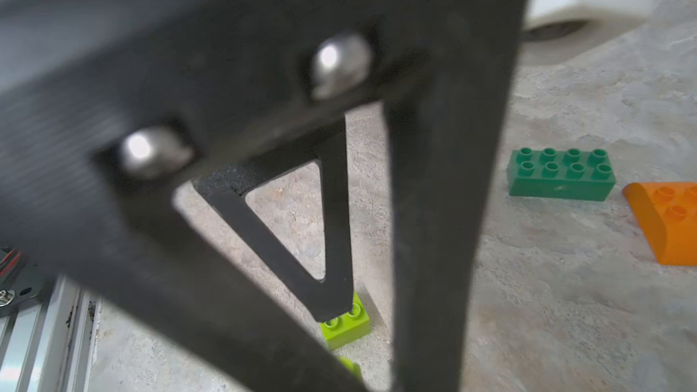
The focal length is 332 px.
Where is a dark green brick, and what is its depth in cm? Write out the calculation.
Location: (561, 175)
Edge pixels: (560, 198), (562, 151)
Apparent size = sqrt((562 - 560)^2 + (198 - 151)^2) = 47 px
Real size: about 3.7 cm
Distance from the camera = focal length * real size / apparent size = 332 * 3.7 / 47 = 26.1 cm
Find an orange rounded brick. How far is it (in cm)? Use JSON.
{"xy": [678, 223], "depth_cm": 21.0}
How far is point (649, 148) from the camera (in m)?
0.275
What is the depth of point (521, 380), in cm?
19.4
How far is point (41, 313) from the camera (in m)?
0.301
